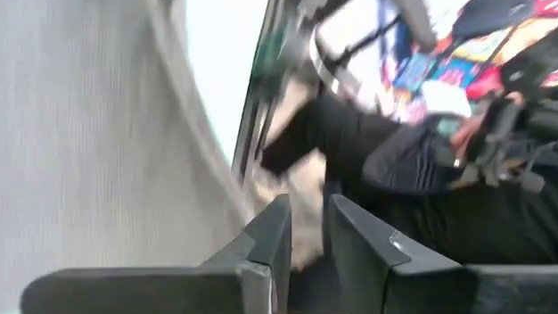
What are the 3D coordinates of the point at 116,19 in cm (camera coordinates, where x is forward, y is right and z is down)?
(22.7, -12.8, -10.8)

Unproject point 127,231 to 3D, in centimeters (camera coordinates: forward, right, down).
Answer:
(18.5, -9.7, 4.8)

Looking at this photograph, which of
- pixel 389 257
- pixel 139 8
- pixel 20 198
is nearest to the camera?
pixel 389 257

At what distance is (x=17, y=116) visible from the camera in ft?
0.55

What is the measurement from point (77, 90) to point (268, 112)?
0.16m

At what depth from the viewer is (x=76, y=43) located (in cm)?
20.2

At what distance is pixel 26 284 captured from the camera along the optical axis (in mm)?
150

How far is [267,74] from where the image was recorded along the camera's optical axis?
11.08 inches

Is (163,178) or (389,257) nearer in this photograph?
(389,257)

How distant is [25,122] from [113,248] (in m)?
0.09

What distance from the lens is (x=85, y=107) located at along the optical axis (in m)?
0.19

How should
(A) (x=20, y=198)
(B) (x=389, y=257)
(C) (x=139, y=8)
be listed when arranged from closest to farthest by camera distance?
(B) (x=389, y=257) → (A) (x=20, y=198) → (C) (x=139, y=8)

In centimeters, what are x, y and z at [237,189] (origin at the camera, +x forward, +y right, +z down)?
(24.7, -3.5, 2.8)

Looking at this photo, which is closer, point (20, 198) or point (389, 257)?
point (389, 257)

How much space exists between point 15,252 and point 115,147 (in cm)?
7.7

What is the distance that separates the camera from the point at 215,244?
220 mm

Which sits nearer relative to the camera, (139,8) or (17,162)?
(17,162)

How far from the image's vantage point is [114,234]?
0.18 m

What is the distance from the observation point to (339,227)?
0.09 m

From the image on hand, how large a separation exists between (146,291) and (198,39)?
0.27 meters

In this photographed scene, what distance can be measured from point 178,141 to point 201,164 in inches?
1.00

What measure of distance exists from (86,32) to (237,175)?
0.15 meters

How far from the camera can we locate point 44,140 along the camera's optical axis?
0.17 m
